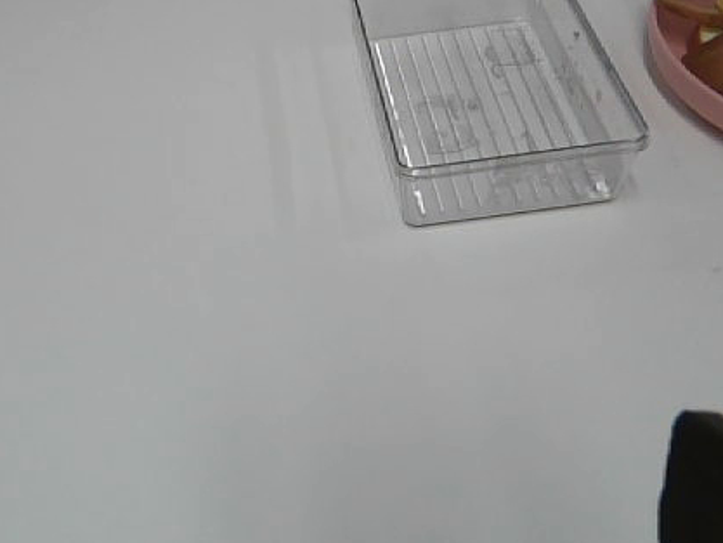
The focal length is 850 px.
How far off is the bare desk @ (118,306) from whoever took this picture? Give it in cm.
44.3 cm.
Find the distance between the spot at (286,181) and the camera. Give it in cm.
49.9 cm.
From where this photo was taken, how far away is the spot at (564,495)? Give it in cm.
37.7 cm.
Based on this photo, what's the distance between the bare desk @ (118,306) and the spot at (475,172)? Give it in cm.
19.8 cm.
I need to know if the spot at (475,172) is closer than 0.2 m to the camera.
No.
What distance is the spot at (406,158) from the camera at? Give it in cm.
50.1 cm.
